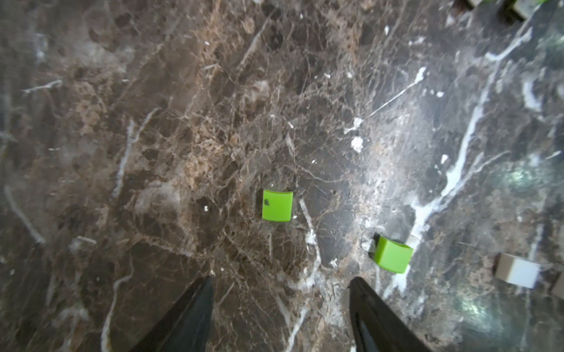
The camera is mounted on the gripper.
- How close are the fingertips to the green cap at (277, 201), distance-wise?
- Close to 44 mm.
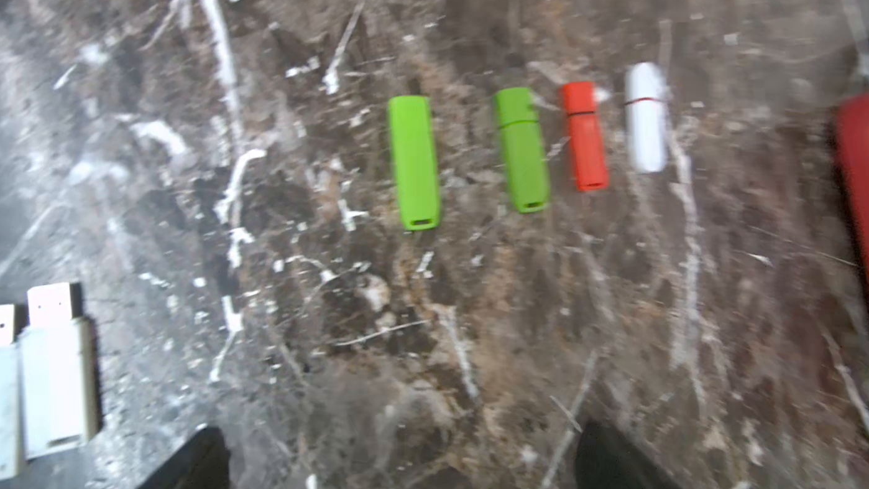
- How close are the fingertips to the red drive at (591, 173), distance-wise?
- Close to 175 mm.
